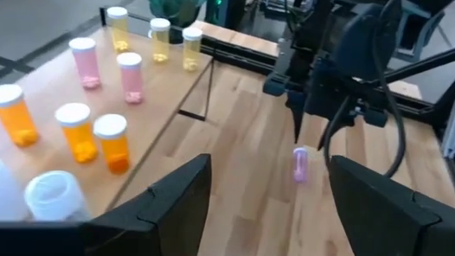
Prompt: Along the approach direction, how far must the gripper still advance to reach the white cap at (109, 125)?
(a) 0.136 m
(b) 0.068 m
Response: a

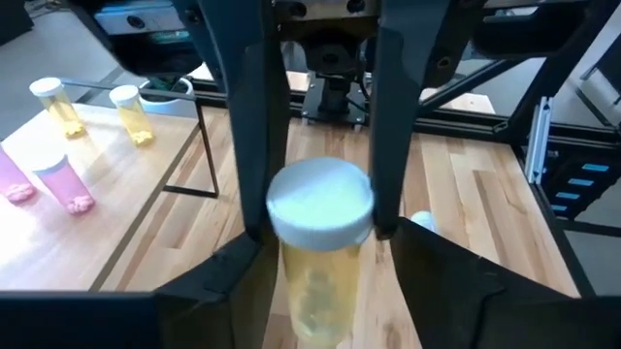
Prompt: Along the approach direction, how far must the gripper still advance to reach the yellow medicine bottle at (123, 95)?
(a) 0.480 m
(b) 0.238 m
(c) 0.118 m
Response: b

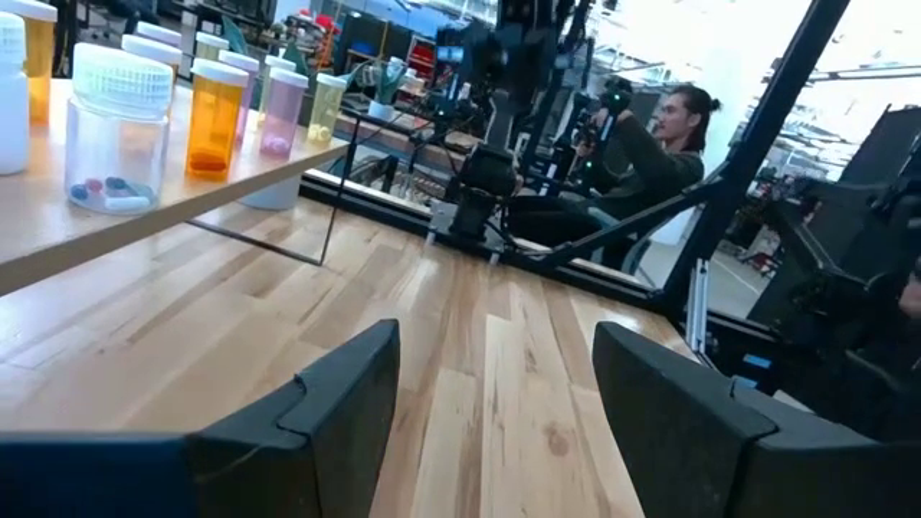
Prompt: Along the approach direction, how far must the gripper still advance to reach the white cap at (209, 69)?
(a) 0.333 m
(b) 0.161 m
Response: b

